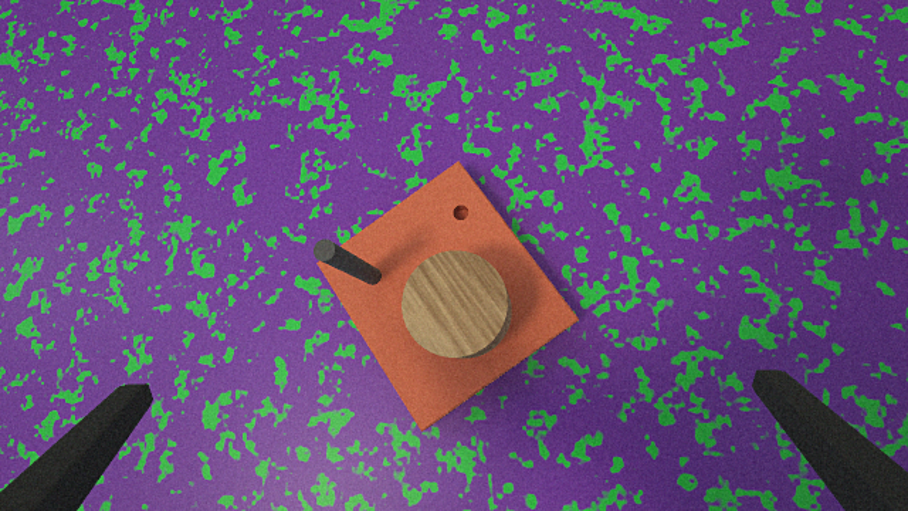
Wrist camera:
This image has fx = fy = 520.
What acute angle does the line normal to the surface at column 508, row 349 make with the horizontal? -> 89 deg
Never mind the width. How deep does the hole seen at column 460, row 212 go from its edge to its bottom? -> 5 millimetres
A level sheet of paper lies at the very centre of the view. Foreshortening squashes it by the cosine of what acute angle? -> 15 deg
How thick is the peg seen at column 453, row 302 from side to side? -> 29 millimetres
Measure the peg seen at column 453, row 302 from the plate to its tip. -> 21 millimetres
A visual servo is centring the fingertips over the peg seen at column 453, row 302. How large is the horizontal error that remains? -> 21 millimetres
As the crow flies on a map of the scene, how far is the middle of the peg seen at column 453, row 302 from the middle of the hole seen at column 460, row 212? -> 31 millimetres
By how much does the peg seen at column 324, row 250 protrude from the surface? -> 39 millimetres
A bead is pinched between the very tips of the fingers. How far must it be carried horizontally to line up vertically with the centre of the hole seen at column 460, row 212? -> 52 millimetres
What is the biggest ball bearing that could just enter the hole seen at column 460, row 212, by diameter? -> 5 millimetres
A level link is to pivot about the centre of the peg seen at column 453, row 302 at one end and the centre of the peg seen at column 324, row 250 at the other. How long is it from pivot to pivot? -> 32 millimetres
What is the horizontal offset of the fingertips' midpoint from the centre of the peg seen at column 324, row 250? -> 48 millimetres
